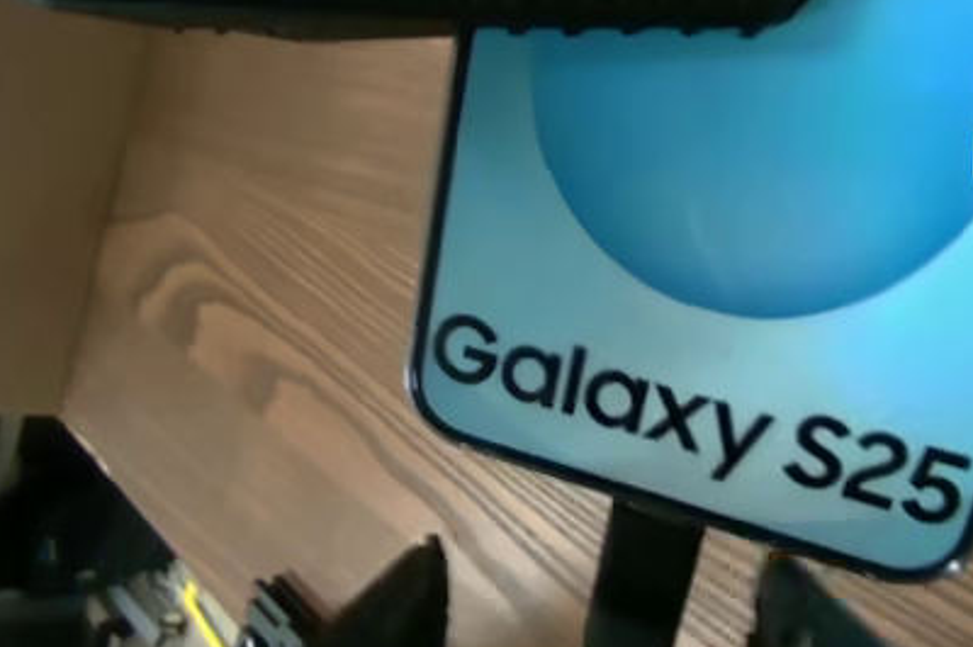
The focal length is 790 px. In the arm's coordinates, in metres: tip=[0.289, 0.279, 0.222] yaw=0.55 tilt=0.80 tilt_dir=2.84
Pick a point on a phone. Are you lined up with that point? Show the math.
Phone: at (782, 176)
Spot straight below the gripper: (647, 570)
Offset right in the picture ≈ 0.025 m
Offset up in the picture ≈ 0.045 m
Picture right, in the arm's axes = (cos(yaw), sin(yaw)) = (cos(0.55), sin(0.55)) = (0.853, 0.523)
Picture up, in the arm's axes = (-sin(yaw), cos(yaw)) = (-0.523, 0.853)
Move = offset right · picture right + offset up · picture up = 0.025 · (0.853, 0.523) + 0.045 · (-0.523, 0.853) = (-0.002, 0.051) m
Target = tip + move = (0.289, 0.279) + (-0.002, 0.051) = (0.287, 0.330) m
Length of the move = √((-0.002)² + 0.051²) = 0.051 m
Lined up (within 0.02 m)? 0.051 ≥ 0.02, so no
